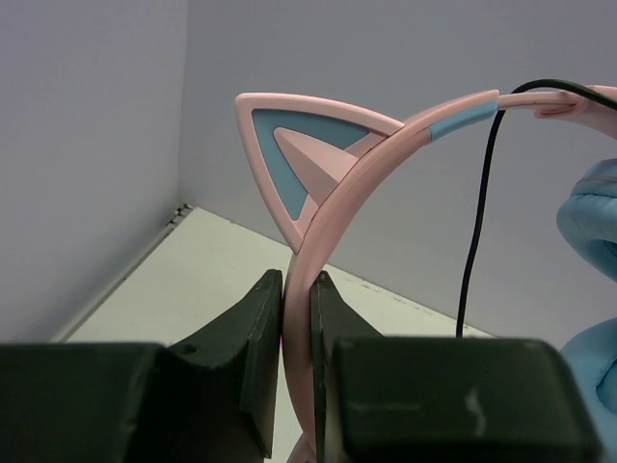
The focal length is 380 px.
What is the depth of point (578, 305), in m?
0.697
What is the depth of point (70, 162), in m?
0.497
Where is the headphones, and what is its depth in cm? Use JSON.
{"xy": [320, 153], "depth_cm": 12.7}
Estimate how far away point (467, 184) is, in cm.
63.3
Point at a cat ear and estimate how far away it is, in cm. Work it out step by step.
Pixel: (303, 142)
Edges: (239, 95), (340, 181)
Apparent size = √((340 - 239)² + (181 - 95)²) = 133 px
Physical size ≈ 4.3 cm
Depth = focal length × physical size / apparent size = 380 × 4.3 / 133 = 12.3 cm
